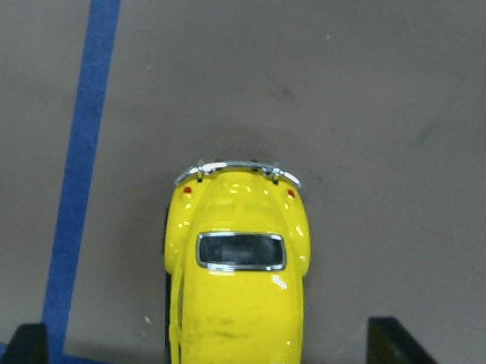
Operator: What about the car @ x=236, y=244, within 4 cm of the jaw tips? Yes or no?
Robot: yes
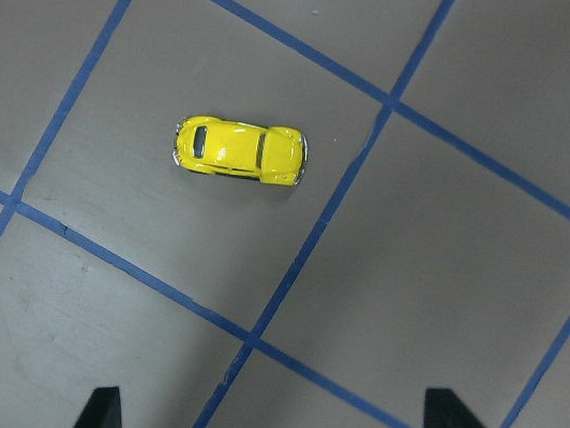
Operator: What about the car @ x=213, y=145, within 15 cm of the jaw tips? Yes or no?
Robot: no
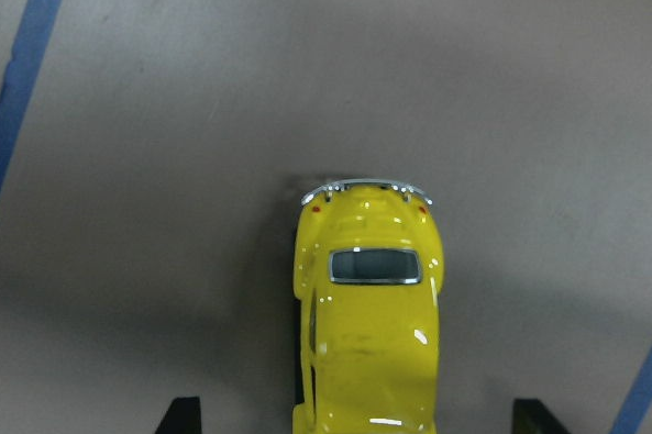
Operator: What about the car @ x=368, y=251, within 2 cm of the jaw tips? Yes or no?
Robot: no
